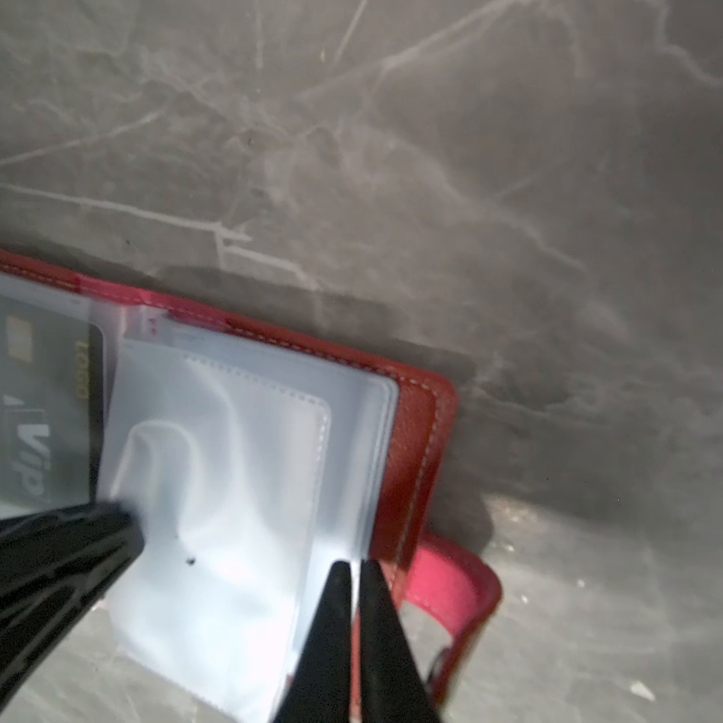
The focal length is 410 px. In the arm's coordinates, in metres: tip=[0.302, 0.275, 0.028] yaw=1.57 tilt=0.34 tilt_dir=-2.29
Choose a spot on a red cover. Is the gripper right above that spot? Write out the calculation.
Red cover: at (423, 450)
Where the gripper would land: (361, 533)
Gap right in the image: about 0.016 m
Gap up in the image: about 0.028 m
Image right, in the arm's axes = (cos(yaw), sin(yaw)) = (cos(1.57), sin(1.57)) = (0.001, 1.000)
Image up, in the arm's axes = (-sin(yaw), cos(yaw)) = (-1.000, 0.001)
Move = gap right * image right + gap up * image up = 0.016 * (0.001, 1.000) + 0.028 * (-1.000, 0.001) = (-0.028, 0.016) m
Target = tip + move = (0.302, 0.275) + (-0.028, 0.016) = (0.274, 0.291) m
Length of the move = sqrt((-0.028)^2 + 0.016^2) = 0.032 m
Lined up (within 0.02 m)? 0.032 >= 0.02, so no
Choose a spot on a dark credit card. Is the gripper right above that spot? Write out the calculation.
Dark credit card: at (29, 387)
Where the gripper would land: (361, 533)
Gap right in the image: about -0.094 m
Gap up in the image: about 0.035 m
Image right, in the arm's axes = (cos(yaw), sin(yaw)) = (cos(1.57), sin(1.57)) = (0.001, 1.000)
Image up, in the arm's axes = (-sin(yaw), cos(yaw)) = (-1.000, 0.001)
Move = gap right * image right + gap up * image up = -0.094 * (0.001, 1.000) + 0.035 * (-1.000, 0.001) = (-0.035, -0.094) m
Target = tip + move = (0.302, 0.275) + (-0.035, -0.094) = (0.267, 0.181) m
Length of the move = sqrt((-0.035)^2 + (-0.094)^2) = 0.100 m
Lined up (within 0.02 m)? 0.100 >= 0.02, so no
